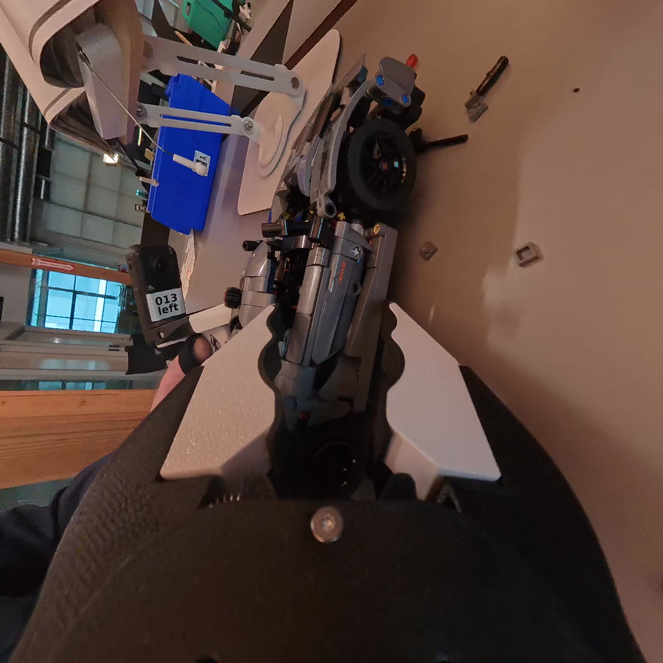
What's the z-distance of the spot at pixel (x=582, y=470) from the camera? Depth: 4.1 inches.
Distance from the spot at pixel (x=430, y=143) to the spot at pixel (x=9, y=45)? About 14.4 inches apart.
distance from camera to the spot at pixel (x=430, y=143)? The depth is 6.6 inches.
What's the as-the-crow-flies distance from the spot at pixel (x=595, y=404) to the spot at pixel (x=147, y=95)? It's about 195.9 inches.
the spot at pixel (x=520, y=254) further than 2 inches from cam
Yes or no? yes
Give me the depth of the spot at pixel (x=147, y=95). The depth is 133.7 inches.
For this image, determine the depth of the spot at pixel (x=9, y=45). Around 9.4 inches.
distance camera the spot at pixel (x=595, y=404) About 4.1 inches.
